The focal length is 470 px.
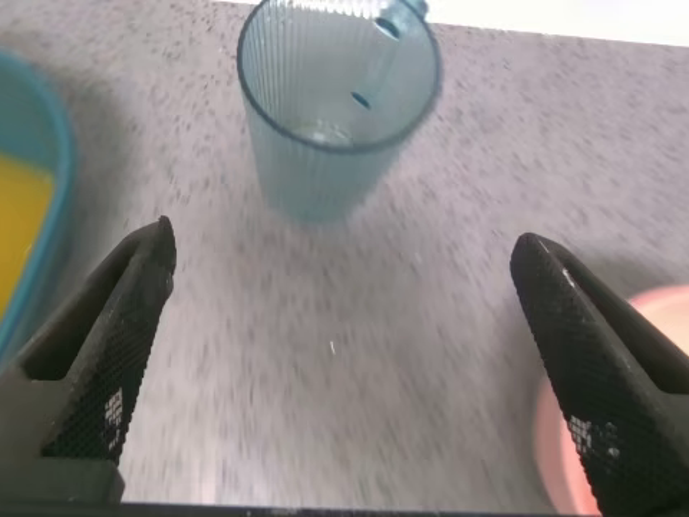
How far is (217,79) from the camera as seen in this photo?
30.3 cm

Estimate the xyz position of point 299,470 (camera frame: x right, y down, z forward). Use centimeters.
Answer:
(-2.5, 11.5, 24.9)

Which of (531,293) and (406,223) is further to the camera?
(406,223)

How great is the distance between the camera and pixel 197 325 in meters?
0.261

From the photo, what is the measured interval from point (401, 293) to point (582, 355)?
7.45 inches

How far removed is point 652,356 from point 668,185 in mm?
304

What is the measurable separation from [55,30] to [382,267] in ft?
0.875

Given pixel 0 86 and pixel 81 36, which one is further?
pixel 81 36

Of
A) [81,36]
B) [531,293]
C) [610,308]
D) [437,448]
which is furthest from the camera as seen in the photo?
[81,36]

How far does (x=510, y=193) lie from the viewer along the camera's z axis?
31.5 cm

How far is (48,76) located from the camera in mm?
284

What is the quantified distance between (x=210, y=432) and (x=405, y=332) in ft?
0.407

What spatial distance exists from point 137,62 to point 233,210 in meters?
0.123

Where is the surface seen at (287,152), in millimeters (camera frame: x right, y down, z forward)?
(-25, -45, 200)

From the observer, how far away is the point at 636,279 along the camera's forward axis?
31.3 centimetres

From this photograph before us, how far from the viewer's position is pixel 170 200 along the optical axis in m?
0.276

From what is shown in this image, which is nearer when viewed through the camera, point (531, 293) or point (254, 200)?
point (531, 293)

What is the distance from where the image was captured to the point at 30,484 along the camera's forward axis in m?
0.057

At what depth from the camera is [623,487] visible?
8.2 cm

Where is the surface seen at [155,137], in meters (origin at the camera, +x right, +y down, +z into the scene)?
(-0.119, -0.077, 0.285)

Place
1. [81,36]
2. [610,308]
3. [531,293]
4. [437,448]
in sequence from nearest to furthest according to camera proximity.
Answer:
[610,308] < [531,293] < [437,448] < [81,36]

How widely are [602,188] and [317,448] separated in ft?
0.823

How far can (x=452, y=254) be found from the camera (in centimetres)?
29.7
